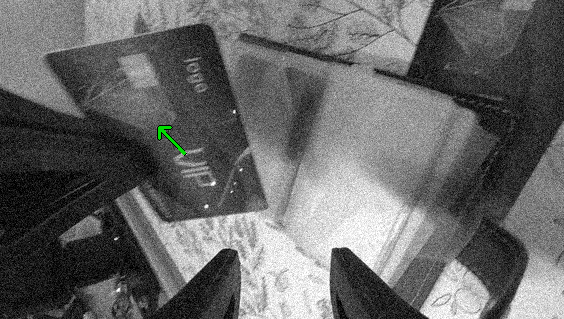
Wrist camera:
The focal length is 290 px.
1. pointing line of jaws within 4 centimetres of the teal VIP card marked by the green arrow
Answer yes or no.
No.
